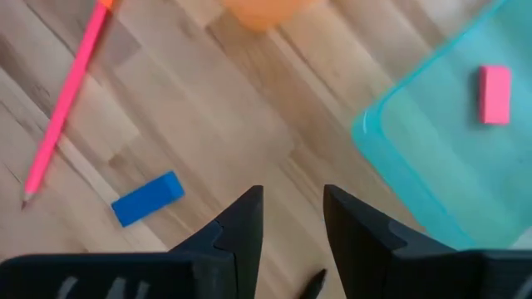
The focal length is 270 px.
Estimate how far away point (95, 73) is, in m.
0.205
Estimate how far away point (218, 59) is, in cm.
21.2
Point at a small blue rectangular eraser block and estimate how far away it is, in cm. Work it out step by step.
Location: (147, 199)
Opposite edges: (115, 215), (179, 182)
Apparent size = √((179 - 115)² + (215 - 182)²) = 72 px
Real size ≈ 5.2 cm
Depth = focal length × real size / apparent size = 270 × 5.2 / 72 = 19.5 cm
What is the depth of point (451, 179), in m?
0.225
